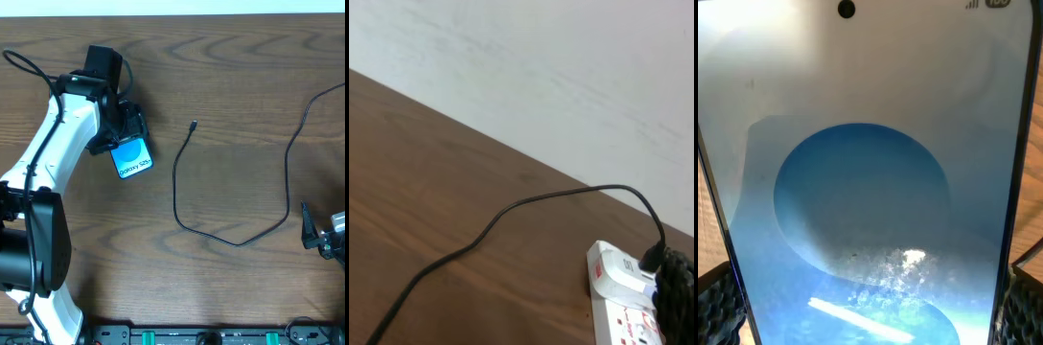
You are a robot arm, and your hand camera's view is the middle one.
Give me the direct distance from the strip at (625,310) to the black plug at (652,260). (Unit: meters) 0.058m
If you measured straight from the spot at pixel (363,164) to the spot at pixel (583,172) with a ruler, what would you get, in meters? 0.395m
Tell me how far it is between the spot at pixel (674,276) and the spot at pixel (612,259). (Unit: meters) 0.284m
